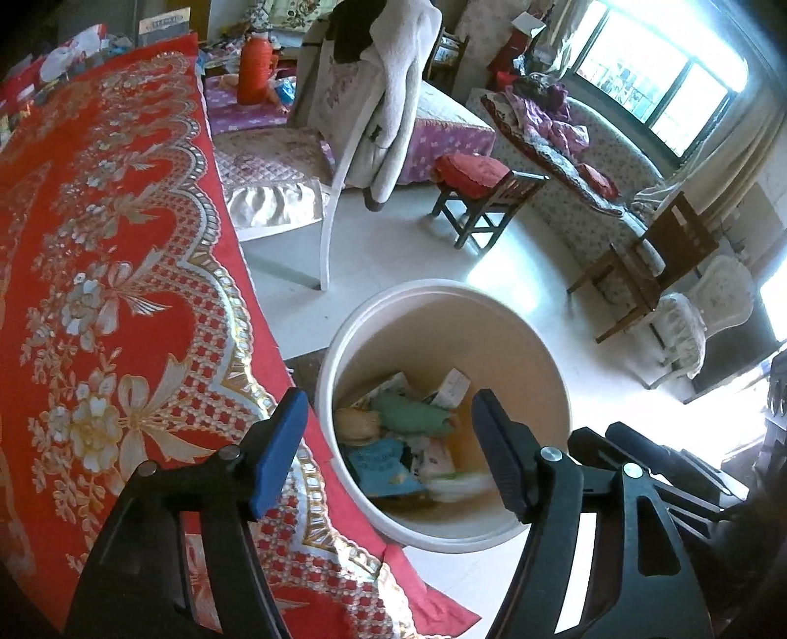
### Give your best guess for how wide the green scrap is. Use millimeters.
~55 millimeters

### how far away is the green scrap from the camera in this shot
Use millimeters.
~412 millimeters

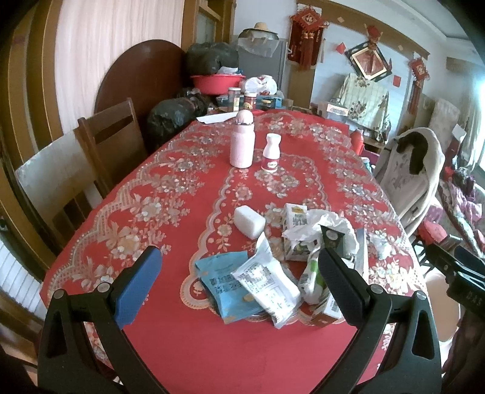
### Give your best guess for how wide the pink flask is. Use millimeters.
~66 millimeters

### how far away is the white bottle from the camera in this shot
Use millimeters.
~503 millimeters

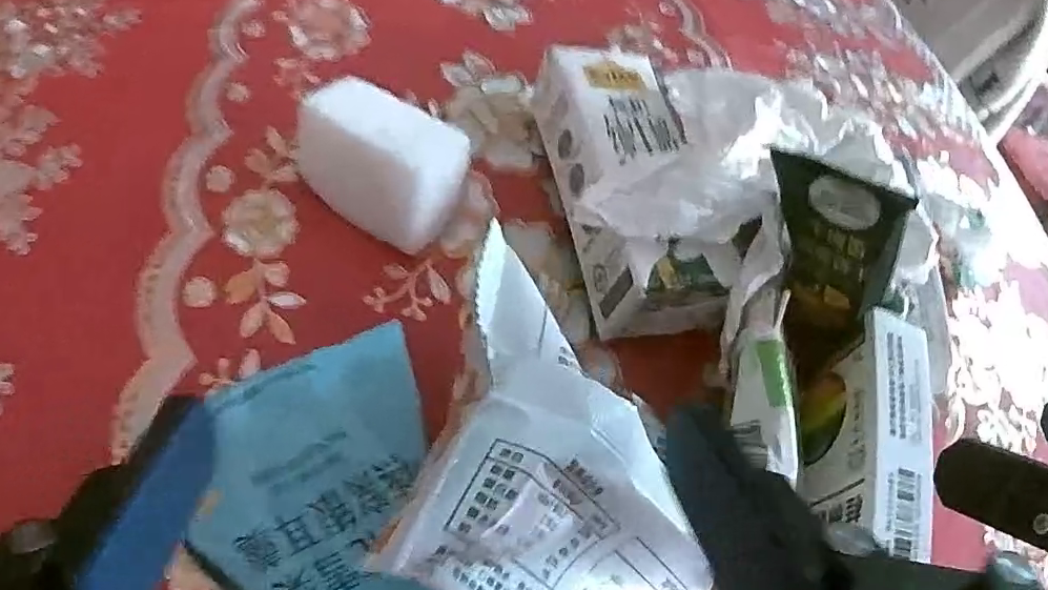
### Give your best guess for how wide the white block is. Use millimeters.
~63 millimeters

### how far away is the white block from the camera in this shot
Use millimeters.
~207 millimeters

